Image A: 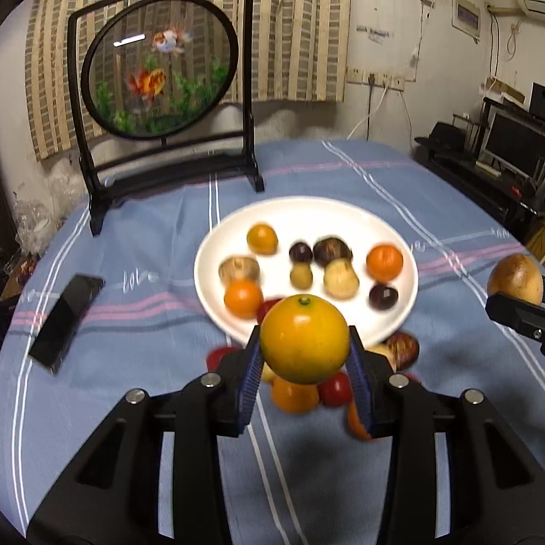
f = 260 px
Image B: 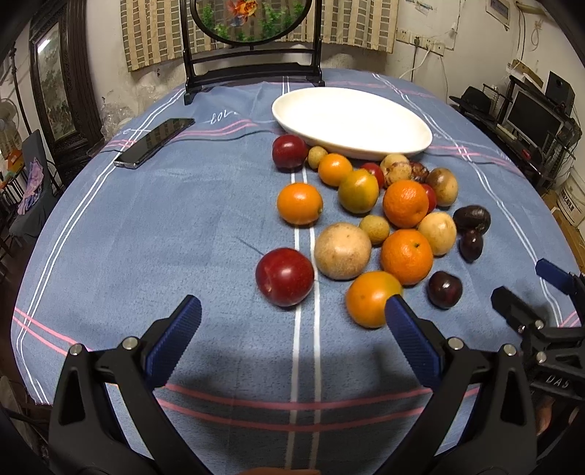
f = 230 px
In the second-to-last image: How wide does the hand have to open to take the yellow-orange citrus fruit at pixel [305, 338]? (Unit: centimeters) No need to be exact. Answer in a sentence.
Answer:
I'd say 3 centimetres.
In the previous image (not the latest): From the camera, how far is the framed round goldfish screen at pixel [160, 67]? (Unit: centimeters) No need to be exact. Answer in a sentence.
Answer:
I'd estimate 30 centimetres.
